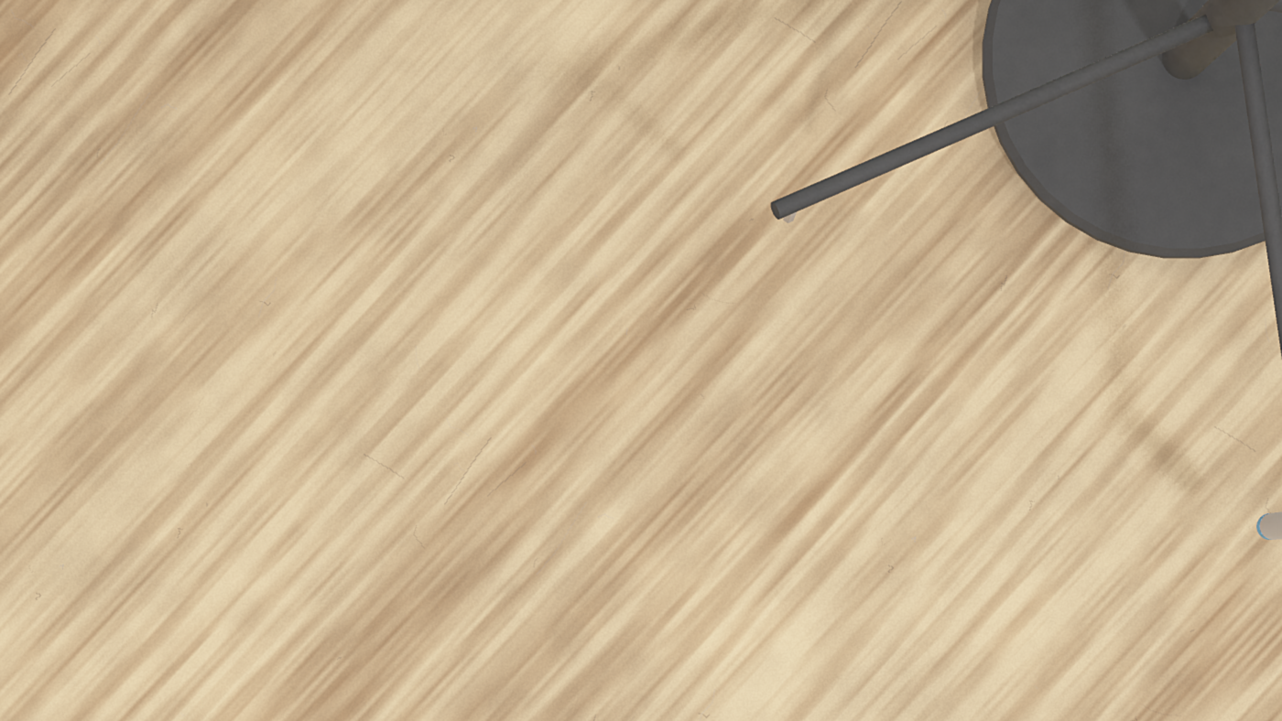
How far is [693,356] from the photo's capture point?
1523mm

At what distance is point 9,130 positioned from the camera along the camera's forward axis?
5.014 ft

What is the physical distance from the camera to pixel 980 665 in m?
1.517

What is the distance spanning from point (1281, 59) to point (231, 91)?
0.400 m

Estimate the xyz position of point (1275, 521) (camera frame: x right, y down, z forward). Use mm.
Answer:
(222, 56, 1398)

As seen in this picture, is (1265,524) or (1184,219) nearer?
(1265,524)

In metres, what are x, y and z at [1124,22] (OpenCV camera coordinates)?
(0.183, -0.128, 1.516)

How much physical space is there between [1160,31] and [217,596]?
16.43 inches

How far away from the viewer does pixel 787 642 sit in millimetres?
1517

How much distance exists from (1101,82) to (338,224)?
11.62 inches

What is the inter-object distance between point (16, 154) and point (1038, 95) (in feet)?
1.331

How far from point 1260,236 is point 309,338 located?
0.363m

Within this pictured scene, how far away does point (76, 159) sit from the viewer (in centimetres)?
152.8

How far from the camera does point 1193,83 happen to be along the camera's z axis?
1515 mm

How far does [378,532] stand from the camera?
1.520 meters

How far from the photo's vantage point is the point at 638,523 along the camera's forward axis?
4.986ft

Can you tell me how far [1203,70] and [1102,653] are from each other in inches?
8.84

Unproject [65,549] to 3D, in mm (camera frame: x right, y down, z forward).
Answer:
(-219, 72, 1520)

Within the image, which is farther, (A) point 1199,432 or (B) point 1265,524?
(A) point 1199,432

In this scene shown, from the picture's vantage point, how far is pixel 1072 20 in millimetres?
1516

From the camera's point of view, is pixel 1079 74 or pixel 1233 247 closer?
pixel 1079 74
